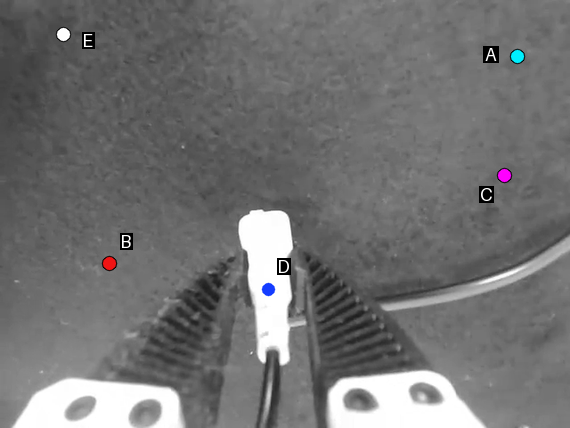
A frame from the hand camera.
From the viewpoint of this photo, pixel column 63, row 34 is 10.3 cm away.
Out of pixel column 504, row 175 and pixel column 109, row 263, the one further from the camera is pixel column 109, row 263.
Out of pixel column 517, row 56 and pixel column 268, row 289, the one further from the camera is pixel column 268, row 289.
